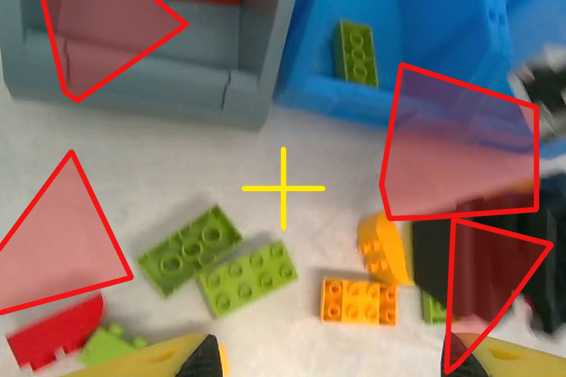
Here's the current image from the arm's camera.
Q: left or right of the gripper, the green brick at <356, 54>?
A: right
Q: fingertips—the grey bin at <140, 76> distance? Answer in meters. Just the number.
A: 0.227
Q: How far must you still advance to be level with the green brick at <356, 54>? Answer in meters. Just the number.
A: 0.326
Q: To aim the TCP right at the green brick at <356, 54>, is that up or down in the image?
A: up
